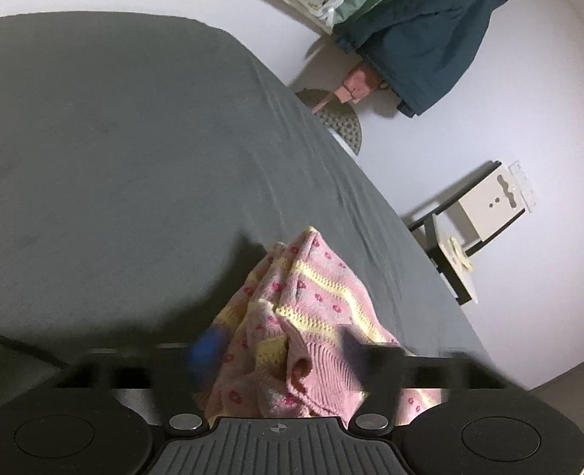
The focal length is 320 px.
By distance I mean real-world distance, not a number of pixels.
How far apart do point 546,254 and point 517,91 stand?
1.051 m

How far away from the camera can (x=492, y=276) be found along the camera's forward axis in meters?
1.781

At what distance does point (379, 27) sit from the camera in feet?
3.526

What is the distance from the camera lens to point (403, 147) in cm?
168.1

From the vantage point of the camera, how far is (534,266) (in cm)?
165.2

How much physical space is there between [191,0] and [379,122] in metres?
1.381

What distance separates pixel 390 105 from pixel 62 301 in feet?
5.869

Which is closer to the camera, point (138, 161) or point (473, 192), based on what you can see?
point (138, 161)

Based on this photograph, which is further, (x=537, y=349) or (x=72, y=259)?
(x=537, y=349)

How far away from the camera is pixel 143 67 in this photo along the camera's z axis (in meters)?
0.259

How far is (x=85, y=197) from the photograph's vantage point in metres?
0.149

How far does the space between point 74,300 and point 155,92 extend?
0.696 ft

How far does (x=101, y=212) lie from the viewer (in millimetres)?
153

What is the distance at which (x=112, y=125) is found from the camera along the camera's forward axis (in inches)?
7.51

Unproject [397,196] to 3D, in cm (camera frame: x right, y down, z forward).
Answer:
(62.8, -24.9, 181.6)

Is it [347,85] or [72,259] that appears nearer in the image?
[72,259]

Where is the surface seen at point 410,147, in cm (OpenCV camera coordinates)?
(67.3, -51.5, 166.6)

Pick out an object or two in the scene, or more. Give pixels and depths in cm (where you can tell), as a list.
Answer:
- small white stand (486, 205): 157.7 cm
- dark teal garment (440, 40): 105.5 cm
- dark grey bed sheet (99, 164): 16.7 cm
- pink knit garment (305, 321)
